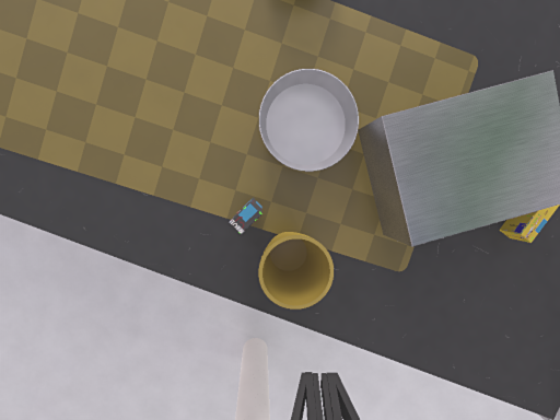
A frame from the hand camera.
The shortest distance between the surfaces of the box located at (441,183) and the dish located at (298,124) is 0.9 cm.
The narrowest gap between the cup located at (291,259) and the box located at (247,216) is 3.0 cm.
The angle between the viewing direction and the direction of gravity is 6°.
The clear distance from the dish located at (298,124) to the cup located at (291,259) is 7.5 cm.
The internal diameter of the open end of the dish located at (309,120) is 11.8 cm.
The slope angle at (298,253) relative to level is 0°.
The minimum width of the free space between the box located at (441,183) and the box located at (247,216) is 14.7 cm.
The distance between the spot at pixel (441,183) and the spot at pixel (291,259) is 20.0 cm.
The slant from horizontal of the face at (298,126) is 0°.
